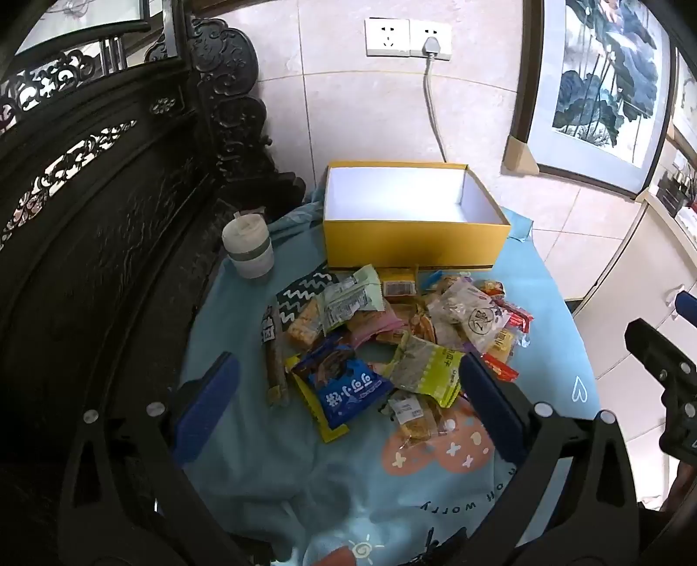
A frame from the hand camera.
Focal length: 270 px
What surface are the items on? They are on a blue cloth with printed designs, next to a tiled wall.
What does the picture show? Dark gripper parts frame a pile of colorful packaged snacks in front of an open yellow box, with a white container nearby and carved dark wood furniture to the left.
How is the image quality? The scene is adequately lit and mostly clear, though fine details look a little soft.
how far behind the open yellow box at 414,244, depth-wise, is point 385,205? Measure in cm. 18.6 centimetres.
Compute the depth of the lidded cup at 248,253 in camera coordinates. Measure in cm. 41.4 centimetres.
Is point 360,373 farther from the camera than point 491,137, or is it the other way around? Point 491,137.
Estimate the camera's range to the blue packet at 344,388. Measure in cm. 30.7 centimetres.
